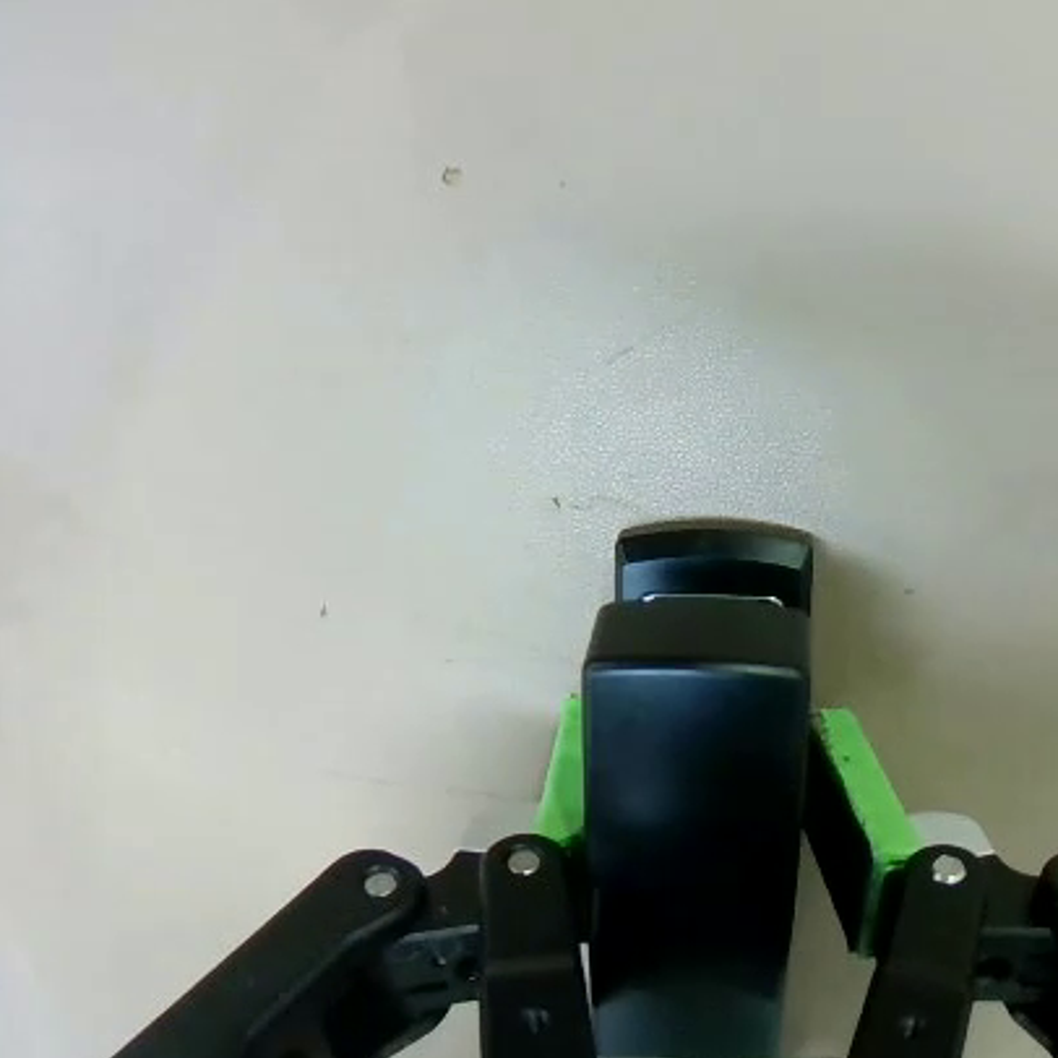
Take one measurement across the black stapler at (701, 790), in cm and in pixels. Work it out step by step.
Actual size ≈ 2.5 cm
Opposite edges: (585, 790), (803, 790)
Size in the image = 803 - 585 = 218 px
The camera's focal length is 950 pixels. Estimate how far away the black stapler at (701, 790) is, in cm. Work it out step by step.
Distance from the camera = focal length · actual size / size in the image = 950 · 2.5 / 218 = 10.9 cm
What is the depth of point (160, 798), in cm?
20.9
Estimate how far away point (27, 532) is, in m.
0.215
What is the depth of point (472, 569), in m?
0.177
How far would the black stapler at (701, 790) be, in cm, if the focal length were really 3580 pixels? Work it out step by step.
Distance from the camera = focal length · actual size / size in the image = 3580 · 2.5 / 218 = 41.1 cm
